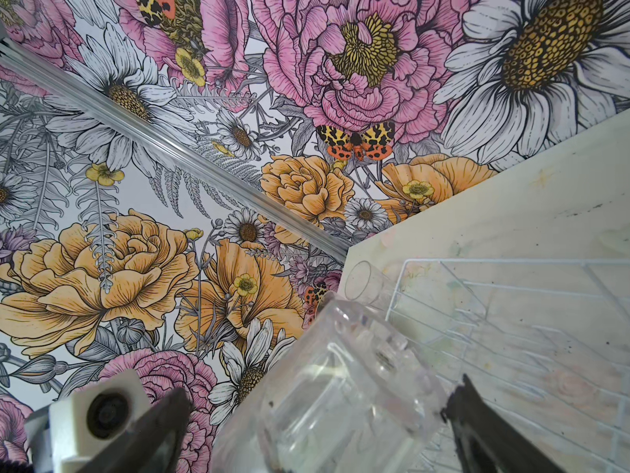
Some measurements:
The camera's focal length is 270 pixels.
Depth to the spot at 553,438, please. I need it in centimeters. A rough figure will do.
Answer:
25 cm
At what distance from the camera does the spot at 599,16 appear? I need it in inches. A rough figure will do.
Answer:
12 in
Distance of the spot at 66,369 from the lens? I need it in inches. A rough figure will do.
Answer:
20 in
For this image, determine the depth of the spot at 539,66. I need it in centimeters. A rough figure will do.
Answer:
35 cm
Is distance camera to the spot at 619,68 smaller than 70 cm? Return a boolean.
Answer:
true
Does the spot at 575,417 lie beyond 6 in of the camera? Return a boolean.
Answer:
true
